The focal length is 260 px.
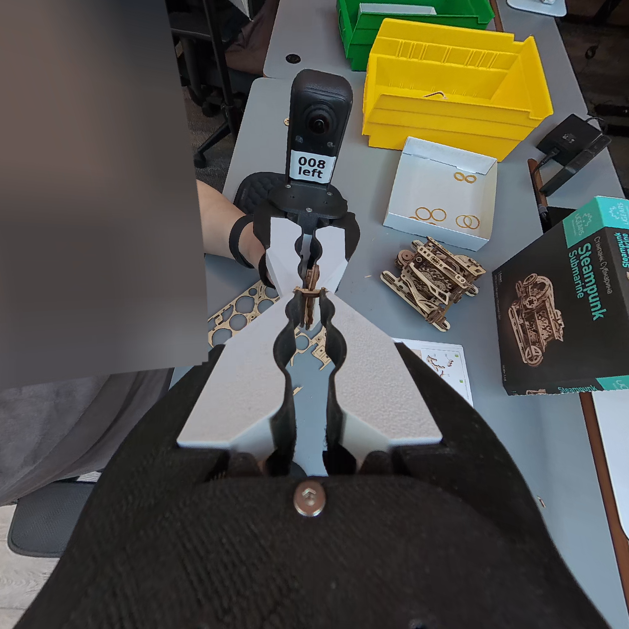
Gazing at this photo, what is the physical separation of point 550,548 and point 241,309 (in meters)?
0.39

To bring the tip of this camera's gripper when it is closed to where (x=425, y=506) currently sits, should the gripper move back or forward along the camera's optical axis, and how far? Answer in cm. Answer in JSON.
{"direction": "back", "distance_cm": 10.4}

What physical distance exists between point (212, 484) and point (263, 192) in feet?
1.54

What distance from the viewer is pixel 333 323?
0.11 metres

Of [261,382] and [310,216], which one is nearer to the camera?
[261,382]

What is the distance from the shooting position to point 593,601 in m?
0.30

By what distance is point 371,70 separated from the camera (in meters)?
0.52

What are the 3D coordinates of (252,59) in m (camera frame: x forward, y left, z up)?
(0.939, 0.220, 0.909)

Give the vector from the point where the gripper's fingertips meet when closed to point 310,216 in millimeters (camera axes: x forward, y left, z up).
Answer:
(74, 2, 71)

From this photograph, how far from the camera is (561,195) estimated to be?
0.50m

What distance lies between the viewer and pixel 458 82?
1.826 ft

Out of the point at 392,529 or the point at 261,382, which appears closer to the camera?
the point at 392,529

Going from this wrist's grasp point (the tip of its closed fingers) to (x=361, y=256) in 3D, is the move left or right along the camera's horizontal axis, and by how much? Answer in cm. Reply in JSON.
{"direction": "right", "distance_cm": 8.0}

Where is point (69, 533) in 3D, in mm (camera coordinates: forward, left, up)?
(397, 368, -330)

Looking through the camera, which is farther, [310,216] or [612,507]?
[612,507]

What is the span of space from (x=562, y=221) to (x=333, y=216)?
0.966ft

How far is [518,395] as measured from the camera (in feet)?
1.23

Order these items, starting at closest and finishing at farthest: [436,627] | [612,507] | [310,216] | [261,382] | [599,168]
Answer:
[436,627] → [261,382] → [310,216] → [612,507] → [599,168]

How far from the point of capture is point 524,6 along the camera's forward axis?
0.74 m

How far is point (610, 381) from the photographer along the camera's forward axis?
0.801ft

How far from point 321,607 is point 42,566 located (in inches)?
55.97

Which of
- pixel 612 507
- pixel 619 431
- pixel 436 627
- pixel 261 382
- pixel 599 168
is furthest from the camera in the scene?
pixel 599 168

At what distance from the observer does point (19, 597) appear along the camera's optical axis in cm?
82.3

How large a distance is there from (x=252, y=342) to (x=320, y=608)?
0.07 m

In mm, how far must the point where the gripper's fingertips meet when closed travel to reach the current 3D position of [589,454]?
468

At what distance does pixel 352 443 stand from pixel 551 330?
35.9cm

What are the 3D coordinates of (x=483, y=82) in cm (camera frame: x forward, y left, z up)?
(55.2, -35.3, 48.5)
